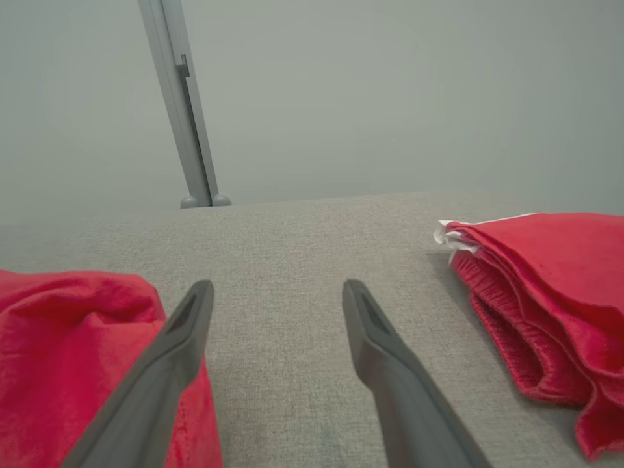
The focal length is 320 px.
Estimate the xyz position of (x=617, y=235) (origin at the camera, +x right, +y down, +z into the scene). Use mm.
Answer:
(186, 1, 213)

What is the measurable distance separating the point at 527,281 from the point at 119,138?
692 millimetres

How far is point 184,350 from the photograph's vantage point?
7.3cm

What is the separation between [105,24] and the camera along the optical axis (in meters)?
0.515

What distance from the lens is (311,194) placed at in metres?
0.712

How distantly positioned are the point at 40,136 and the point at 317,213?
2.037 feet

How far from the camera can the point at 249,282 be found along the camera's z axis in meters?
0.236

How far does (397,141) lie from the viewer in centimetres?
66.9

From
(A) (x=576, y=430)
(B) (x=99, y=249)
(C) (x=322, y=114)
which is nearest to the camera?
(A) (x=576, y=430)

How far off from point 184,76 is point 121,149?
0.199 meters

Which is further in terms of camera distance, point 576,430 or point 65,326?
point 576,430

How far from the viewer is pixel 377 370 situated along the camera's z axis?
7.6cm

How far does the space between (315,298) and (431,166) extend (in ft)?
1.868

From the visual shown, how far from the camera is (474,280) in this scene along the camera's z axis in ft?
0.671

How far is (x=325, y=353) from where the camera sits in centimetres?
18.2

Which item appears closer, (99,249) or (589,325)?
(589,325)

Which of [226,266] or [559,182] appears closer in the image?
[226,266]

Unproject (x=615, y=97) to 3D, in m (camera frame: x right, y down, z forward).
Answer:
(0.558, -0.251, 0.657)

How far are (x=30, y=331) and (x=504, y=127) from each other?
0.776 meters

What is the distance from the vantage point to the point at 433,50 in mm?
591

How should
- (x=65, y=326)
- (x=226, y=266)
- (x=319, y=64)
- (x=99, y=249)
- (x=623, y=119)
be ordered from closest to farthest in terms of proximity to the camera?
(x=65, y=326)
(x=226, y=266)
(x=99, y=249)
(x=319, y=64)
(x=623, y=119)

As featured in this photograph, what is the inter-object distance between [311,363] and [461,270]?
0.375 ft

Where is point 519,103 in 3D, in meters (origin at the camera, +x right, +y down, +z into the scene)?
(0.377, -0.239, 0.651)
